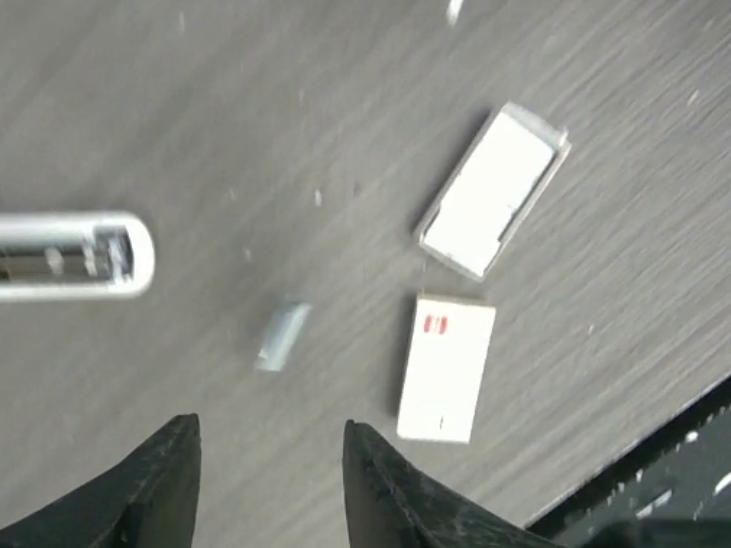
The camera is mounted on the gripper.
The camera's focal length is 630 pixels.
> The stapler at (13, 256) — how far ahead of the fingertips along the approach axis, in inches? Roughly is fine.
About 3in
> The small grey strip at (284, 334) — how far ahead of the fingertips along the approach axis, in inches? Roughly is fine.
About 3in
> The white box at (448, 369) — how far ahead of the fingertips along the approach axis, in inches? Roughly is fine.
About 3in
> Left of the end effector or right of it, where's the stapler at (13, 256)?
Left
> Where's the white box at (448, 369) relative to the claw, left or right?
Right
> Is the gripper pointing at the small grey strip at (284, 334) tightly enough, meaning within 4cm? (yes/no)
No
